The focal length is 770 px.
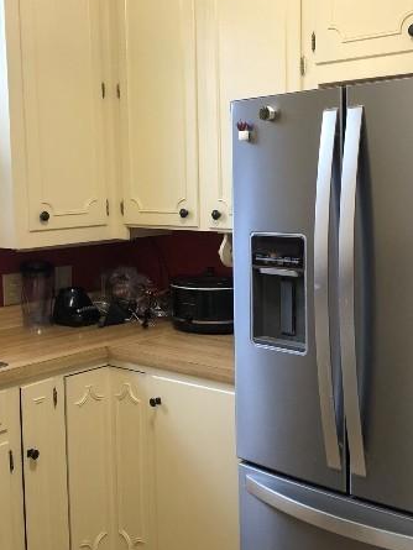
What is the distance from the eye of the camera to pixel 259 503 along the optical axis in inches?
81.0

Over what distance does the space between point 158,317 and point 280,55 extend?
116 cm

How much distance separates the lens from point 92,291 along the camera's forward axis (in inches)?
129

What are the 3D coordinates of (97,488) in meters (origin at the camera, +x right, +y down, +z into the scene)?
(-0.37, 0.73, 2.66)

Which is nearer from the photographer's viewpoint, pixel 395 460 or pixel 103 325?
pixel 395 460

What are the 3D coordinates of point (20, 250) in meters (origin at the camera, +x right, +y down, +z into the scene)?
(-0.68, -0.09, 2.79)

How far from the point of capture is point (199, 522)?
245 centimetres

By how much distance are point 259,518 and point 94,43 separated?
1795 mm

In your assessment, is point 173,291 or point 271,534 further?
point 173,291

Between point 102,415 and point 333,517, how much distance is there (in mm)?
1051

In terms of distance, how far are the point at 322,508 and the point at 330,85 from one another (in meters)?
1.23

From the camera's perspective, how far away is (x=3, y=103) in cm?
266

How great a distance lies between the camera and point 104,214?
295cm

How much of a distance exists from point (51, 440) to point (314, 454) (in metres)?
0.99

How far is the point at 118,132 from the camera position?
295cm

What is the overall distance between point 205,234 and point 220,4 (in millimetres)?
936

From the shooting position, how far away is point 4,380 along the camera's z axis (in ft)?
7.70

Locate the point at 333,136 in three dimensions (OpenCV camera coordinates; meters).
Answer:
(0.29, -0.32, 1.75)

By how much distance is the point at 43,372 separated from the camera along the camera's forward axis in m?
2.46

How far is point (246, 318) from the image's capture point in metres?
2.02

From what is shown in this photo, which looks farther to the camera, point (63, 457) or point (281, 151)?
point (63, 457)
